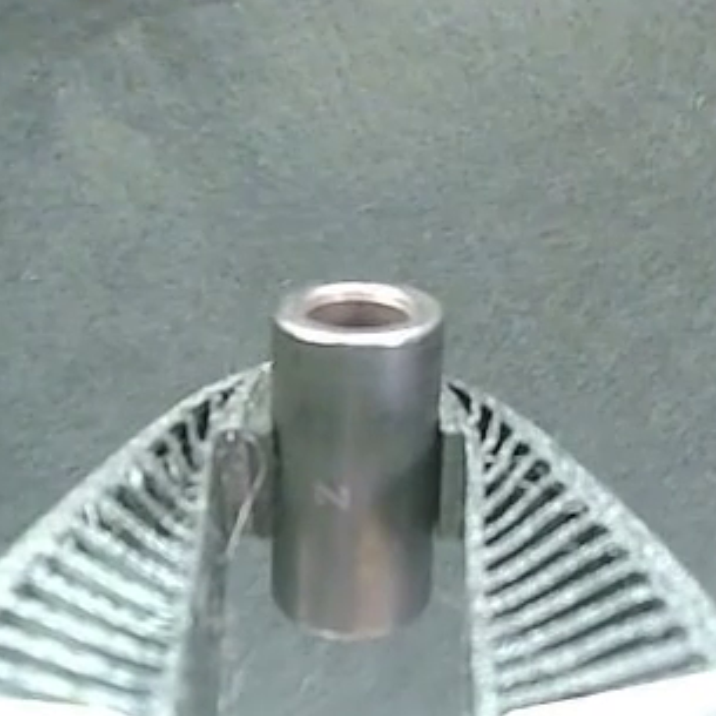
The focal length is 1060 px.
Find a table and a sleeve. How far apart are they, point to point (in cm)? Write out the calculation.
Table: at (696, 34), depth ≈ 30.3 cm
Sleeve: at (358, 480), depth ≈ 11.8 cm
Offset across the image ≈ 12.4 cm
Depth offset = 30.3 − 11.8 = 18.5 cm
Straight-line distance = √(offset across the image² + depth offset²) = √(12.4² + 18.5²) = 22.3 cm
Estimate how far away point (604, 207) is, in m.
0.278
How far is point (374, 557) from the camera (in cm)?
12.0
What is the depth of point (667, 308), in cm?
27.0
